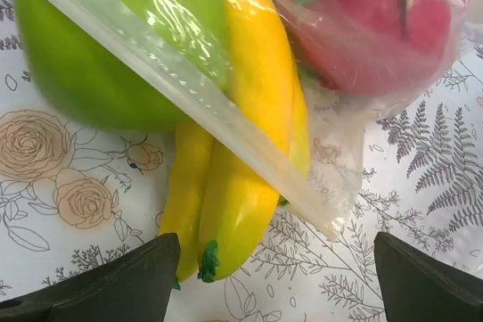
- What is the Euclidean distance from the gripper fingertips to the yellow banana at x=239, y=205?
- 22 millimetres
